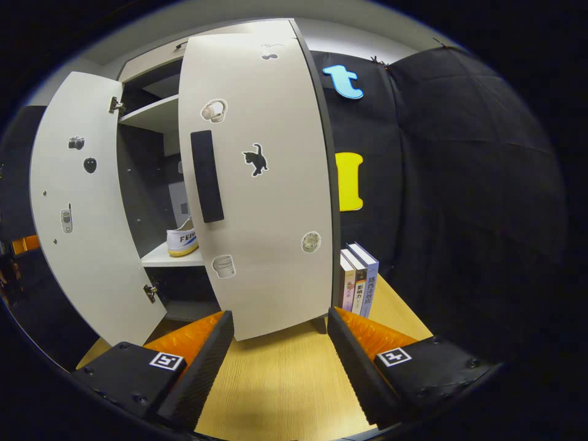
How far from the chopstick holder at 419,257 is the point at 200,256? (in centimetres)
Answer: No chopstick holder in view
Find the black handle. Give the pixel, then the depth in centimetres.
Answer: 206,176, 26.9 centimeters
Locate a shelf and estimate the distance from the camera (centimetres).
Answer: 168,257, 40.9 centimeters
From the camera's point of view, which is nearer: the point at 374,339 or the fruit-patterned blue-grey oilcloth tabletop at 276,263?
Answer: Not in frame
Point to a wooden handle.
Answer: Not in the image
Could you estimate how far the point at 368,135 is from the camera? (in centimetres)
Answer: Approximately 80.2 centimeters
